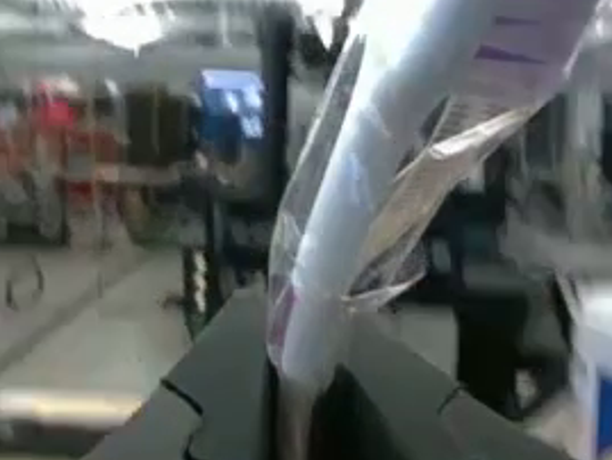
Find the distance between the packaged toothbrush at pixel (453,87) and the camera. (in m) It's about 0.072 meters away.
What's the range from the camera to the point at (492,445)? (in m) Somewhere near 0.066 meters.
Let me know the depth of the point at (378,363). (in m) The point at (378,363) sits about 0.083 meters away.
What distance is the point at (558,46) from the camera at? (in m) It's 0.073 meters away.
How far into the scene is the point at (478,431), counting from the camera? (in m) Roughly 0.069 meters.
From the camera, how far is the point at (458,130)? (in m) I'd say 0.075 meters.
Less than 0.03 meters between the lens and the point at (469,458)? True or false? false
Not the pixel distance, the real one: how far is the point at (458,130) from the packaged toothbrush at pixel (453,87)? (in m) approx 0.005 meters
